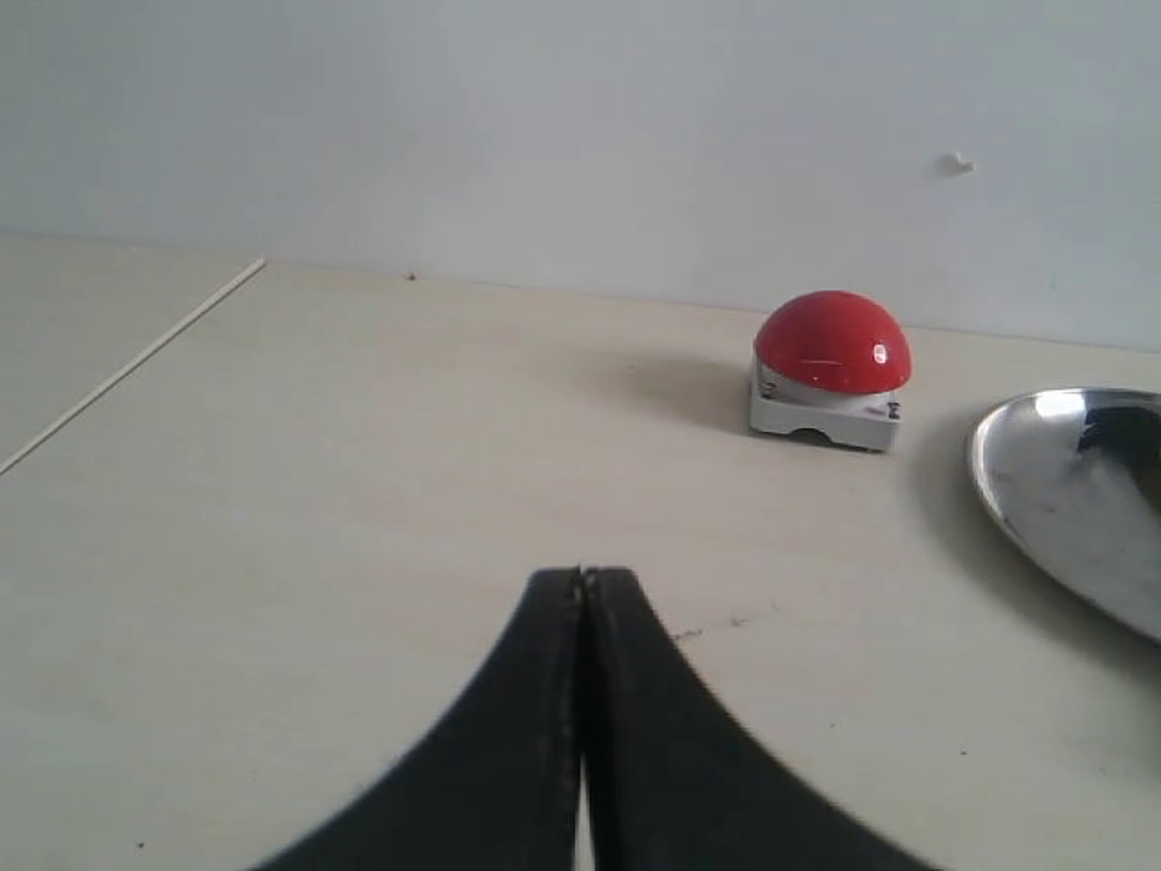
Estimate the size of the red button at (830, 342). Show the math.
Real span ~ 8.6 cm
Opposite edges: (755, 342), (906, 342)
Span in the image = 906 - 755 = 151 px
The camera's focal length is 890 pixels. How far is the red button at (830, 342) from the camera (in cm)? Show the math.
Distance = focal length * real span / span in the image = 890 * 8.6 / 151 = 50.7 cm
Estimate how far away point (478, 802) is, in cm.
6.6
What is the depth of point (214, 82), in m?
0.715
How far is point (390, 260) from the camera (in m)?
0.777
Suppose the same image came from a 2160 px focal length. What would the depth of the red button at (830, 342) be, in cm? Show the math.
Distance = focal length * real span / span in the image = 2160 * 8.6 / 151 = 123.0 cm
